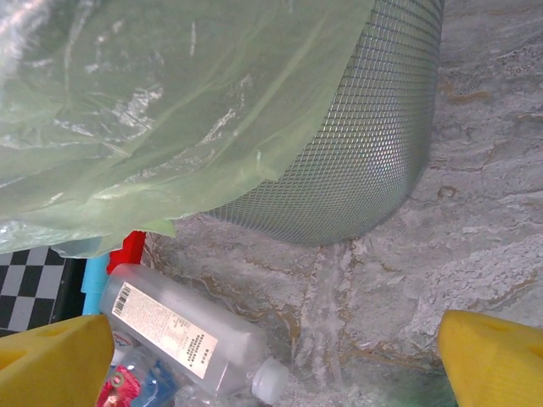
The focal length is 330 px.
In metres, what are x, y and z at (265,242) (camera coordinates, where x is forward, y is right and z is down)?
(0.339, -0.007, 0.039)

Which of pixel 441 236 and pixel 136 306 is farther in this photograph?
pixel 136 306

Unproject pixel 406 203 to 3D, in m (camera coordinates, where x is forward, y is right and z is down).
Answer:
(0.290, 0.118, -0.001)

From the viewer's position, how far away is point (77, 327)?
8.1cm

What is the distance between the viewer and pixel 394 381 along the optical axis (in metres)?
0.254

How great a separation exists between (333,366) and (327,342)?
0.064 feet

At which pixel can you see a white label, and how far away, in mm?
(170, 331), 286 mm

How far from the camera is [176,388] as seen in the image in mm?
325

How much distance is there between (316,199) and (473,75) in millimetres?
232

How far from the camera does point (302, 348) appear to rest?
0.291 meters

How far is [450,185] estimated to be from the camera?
27.9 centimetres

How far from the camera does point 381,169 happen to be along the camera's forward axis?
0.193 m

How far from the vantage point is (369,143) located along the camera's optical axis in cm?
15.5

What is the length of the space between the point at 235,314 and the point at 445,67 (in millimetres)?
313

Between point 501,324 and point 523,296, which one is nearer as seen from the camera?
point 501,324

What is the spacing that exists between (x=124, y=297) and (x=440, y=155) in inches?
12.71

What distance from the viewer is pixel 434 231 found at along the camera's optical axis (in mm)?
274

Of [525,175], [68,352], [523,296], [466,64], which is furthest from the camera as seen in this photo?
[466,64]
